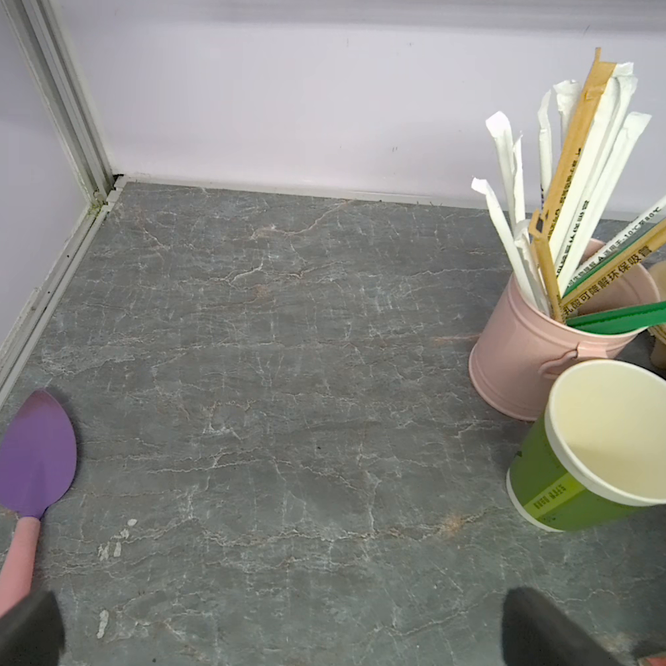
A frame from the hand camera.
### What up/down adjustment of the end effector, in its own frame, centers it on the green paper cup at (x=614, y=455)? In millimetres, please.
The gripper should go 110 mm down.

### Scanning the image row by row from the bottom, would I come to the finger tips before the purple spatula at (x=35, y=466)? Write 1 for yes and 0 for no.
1.

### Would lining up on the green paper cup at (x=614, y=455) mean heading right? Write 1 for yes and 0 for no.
1

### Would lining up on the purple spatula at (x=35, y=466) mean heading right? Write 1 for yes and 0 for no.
0

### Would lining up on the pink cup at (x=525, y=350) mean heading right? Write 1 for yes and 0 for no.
1

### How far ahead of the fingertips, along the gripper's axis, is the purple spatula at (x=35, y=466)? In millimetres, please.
Looks like 254 mm.

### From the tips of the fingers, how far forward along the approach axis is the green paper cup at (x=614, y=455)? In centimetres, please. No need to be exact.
Looks like 20 cm.

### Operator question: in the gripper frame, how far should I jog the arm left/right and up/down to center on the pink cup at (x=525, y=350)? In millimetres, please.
It's 197 mm right and 54 mm down.

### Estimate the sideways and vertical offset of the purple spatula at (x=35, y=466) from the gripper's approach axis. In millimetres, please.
Go 202 mm left and 161 mm down.

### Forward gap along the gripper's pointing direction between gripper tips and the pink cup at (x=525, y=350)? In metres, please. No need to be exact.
0.24 m forward.

